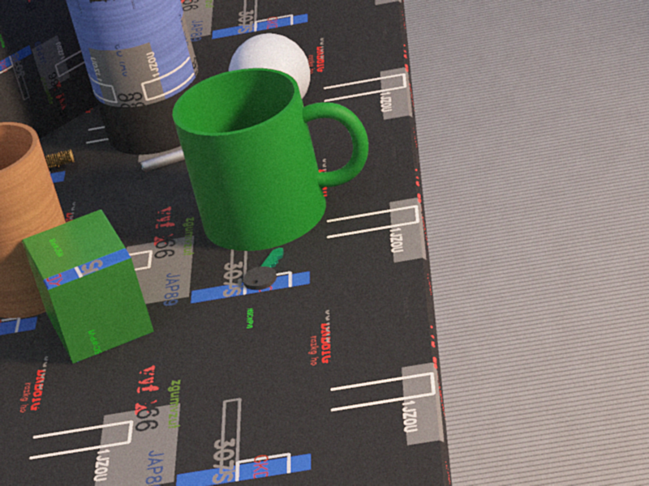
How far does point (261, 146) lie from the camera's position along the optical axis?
1194mm

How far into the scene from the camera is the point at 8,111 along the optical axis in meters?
1.386

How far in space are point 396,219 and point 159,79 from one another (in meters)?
0.213

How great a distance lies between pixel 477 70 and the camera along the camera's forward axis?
3.227 m

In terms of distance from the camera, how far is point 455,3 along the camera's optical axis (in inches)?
135.43

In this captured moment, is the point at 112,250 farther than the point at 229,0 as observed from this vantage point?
No

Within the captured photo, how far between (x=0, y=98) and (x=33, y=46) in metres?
0.045

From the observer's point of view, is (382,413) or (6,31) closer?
(382,413)

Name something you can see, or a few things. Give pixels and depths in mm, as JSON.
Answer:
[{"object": "mug", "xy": [260, 162], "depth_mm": 1199}, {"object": "key", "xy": [264, 272], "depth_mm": 1206}]

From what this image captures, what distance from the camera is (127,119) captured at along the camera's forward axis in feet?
4.426

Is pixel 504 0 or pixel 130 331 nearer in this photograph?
pixel 130 331

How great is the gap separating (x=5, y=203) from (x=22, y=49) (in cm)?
23.2

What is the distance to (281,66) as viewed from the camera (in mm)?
1337

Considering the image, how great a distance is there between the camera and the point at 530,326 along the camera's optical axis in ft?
8.589

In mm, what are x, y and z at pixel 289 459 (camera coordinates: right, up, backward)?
(-19, -119, -1056)

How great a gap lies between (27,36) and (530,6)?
6.888 feet

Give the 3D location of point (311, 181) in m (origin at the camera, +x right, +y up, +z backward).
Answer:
(-0.009, 0.039, -1.233)

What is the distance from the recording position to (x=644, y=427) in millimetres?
2404
